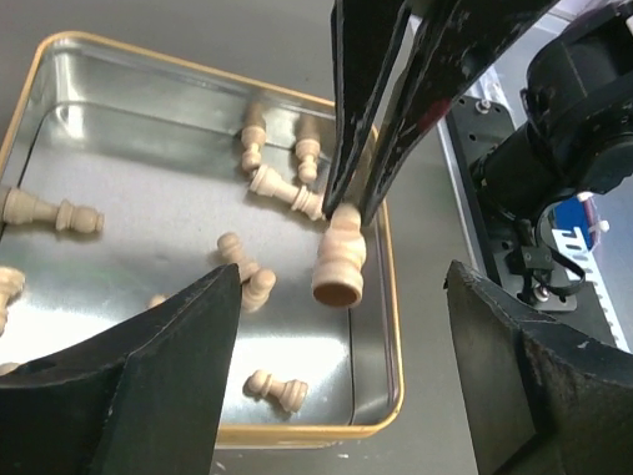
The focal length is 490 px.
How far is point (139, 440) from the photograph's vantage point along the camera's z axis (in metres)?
0.08

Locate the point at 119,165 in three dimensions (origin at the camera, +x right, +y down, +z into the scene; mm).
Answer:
(-111, -41, 276)

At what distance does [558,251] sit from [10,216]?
1.170 ft

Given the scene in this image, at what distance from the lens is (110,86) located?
27.2 centimetres

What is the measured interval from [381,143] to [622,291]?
0.34 meters

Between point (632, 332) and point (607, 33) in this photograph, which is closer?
point (607, 33)

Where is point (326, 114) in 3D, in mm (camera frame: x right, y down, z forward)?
(6, -76, 295)

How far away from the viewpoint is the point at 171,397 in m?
0.09

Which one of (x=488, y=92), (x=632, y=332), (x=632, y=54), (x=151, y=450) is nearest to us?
(x=151, y=450)

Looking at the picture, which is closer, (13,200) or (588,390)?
(588,390)

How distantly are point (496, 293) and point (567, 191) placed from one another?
0.816 feet

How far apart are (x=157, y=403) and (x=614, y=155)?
27.9 cm

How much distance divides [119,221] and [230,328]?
0.15 m

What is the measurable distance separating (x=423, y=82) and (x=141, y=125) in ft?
0.70

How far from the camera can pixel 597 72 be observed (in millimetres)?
266

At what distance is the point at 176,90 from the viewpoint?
0.904 feet

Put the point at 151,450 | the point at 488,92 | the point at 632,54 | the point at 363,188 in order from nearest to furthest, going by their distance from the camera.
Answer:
the point at 151,450, the point at 363,188, the point at 632,54, the point at 488,92

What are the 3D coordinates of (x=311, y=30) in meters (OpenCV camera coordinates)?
(-0.004, -0.173, 0.400)

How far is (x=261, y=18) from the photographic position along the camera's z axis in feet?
1.26

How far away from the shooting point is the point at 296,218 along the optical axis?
12.02 inches

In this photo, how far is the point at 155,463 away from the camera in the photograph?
0.285 ft

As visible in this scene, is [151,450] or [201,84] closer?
[151,450]

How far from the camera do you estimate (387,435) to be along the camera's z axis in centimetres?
26.8
